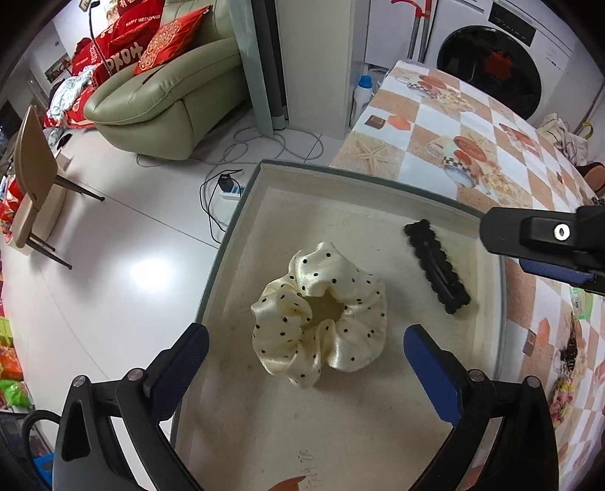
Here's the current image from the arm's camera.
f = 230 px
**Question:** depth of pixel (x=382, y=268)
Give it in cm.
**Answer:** 17.1

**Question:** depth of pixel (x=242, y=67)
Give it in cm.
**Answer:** 69.2

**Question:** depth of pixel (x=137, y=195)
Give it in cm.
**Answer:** 92.6

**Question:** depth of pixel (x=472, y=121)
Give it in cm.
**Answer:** 24.4

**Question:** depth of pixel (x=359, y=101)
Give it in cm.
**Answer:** 81.6

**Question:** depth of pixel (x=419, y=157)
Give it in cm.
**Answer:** 21.5

